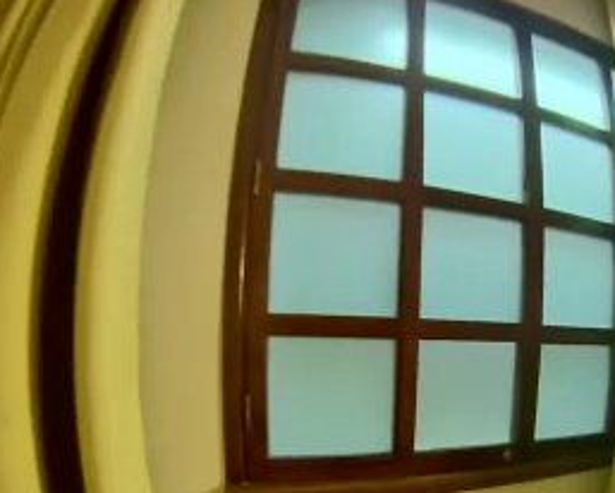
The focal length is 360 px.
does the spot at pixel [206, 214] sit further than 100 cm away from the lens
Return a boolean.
False
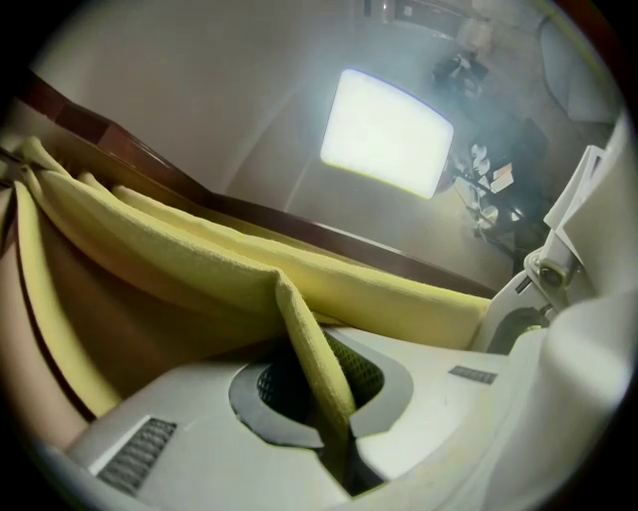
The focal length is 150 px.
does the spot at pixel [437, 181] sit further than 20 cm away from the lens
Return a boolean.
True
